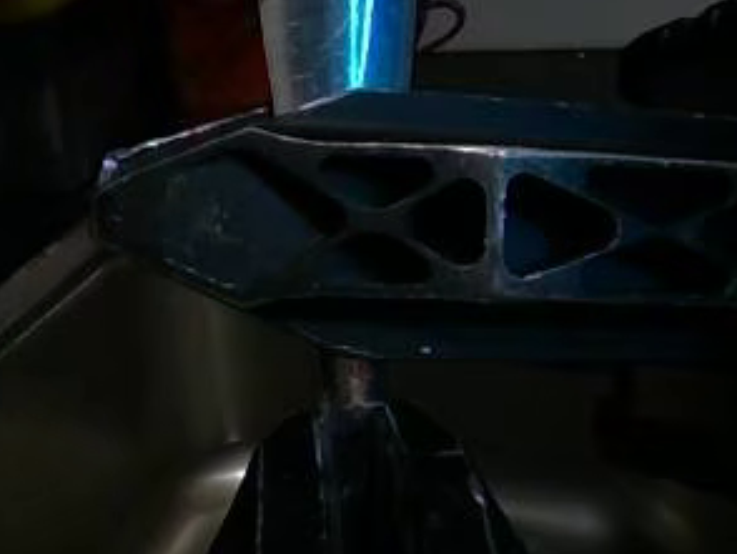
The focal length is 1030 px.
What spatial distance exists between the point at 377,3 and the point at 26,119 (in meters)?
0.535

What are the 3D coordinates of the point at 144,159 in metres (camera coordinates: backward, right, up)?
(-0.099, -0.022, 0.012)

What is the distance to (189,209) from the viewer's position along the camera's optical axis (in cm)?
9.9

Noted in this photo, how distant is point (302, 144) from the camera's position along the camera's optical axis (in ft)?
0.317

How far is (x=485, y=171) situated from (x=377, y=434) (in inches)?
1.06

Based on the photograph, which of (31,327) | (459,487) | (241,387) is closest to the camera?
(459,487)

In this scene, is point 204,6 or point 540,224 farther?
point 204,6

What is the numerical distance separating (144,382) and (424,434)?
1.583ft

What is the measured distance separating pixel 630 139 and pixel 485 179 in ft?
0.051

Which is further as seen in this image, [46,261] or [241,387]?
[241,387]

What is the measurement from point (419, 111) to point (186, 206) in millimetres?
25

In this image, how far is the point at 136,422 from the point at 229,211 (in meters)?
0.484

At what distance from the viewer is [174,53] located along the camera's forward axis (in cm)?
70.2

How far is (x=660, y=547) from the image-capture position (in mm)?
533

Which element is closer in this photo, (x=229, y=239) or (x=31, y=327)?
(x=229, y=239)

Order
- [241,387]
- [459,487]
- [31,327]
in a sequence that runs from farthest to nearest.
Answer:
1. [241,387]
2. [31,327]
3. [459,487]

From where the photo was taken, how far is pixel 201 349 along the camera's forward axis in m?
0.586

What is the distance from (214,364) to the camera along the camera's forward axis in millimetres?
592

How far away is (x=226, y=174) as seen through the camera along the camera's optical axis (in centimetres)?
9.7

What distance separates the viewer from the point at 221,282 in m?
0.101

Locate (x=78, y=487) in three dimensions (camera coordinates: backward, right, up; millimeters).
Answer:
(-520, -150, -109)

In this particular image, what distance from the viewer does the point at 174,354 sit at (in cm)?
57.6

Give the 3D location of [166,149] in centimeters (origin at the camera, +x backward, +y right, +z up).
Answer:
(-9.9, -2.0, 1.2)
